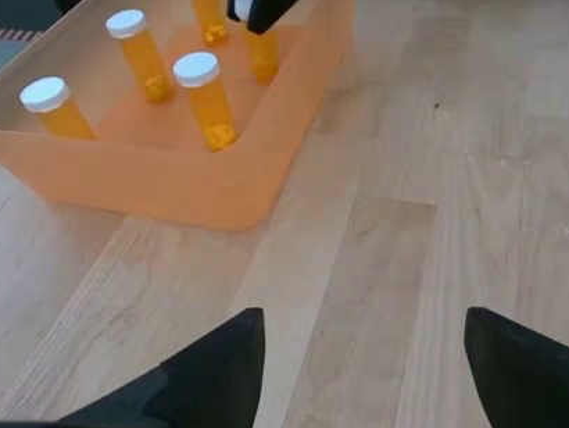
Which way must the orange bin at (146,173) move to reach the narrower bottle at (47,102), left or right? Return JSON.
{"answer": "left"}
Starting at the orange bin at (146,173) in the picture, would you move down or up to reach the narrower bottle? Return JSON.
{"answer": "up"}
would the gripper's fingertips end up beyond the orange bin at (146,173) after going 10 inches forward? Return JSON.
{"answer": true}
